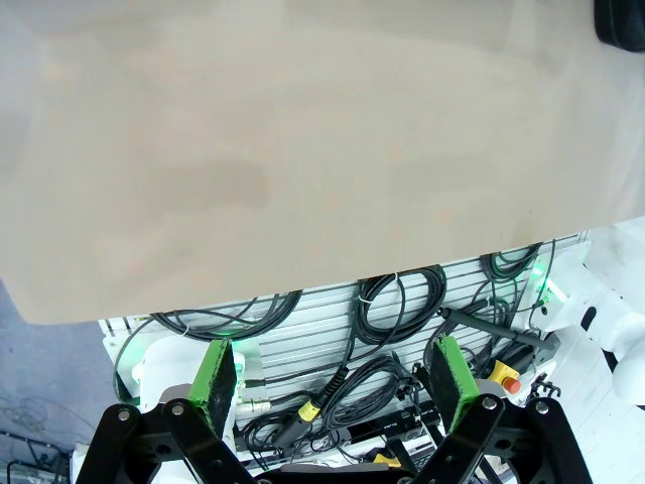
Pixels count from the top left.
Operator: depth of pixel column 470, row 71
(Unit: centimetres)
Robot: 29.3 cm.
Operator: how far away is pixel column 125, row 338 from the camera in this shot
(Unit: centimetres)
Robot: 48.5 cm.
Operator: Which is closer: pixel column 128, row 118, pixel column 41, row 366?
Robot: Pixel column 128, row 118.
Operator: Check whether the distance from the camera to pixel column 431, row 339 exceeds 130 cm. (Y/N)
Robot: N.
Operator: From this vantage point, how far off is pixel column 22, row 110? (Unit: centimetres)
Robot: 19.4 cm.
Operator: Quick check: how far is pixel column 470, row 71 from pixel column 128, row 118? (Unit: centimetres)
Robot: 29.5 cm.
